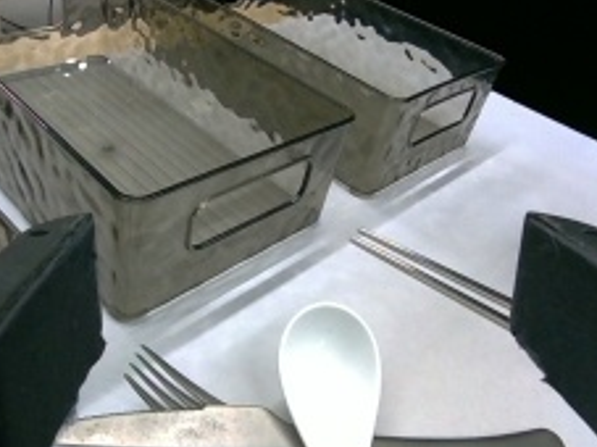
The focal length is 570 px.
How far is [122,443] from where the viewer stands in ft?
0.687

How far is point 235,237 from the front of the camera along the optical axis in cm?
29.7

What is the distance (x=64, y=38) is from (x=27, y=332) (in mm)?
427

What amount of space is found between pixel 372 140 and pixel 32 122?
20.5 centimetres

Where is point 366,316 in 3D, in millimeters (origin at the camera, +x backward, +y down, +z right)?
(-310, 50, 36)

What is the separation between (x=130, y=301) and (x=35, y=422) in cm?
19.1

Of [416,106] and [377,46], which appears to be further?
[377,46]

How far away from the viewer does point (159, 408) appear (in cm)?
23.3

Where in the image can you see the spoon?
[330,385]

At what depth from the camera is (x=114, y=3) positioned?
0.434 m

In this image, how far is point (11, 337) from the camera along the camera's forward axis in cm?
6.9

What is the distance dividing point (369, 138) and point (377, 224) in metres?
0.056

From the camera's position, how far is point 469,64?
1.524ft

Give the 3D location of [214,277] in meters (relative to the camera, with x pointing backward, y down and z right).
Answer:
(-0.304, 0.029, -0.045)

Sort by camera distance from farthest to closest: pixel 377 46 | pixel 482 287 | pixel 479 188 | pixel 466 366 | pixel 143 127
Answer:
pixel 377 46 → pixel 479 188 → pixel 143 127 → pixel 482 287 → pixel 466 366

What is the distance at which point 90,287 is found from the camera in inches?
3.73

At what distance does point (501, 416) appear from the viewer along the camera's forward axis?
279mm

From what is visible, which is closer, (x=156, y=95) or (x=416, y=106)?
(x=416, y=106)
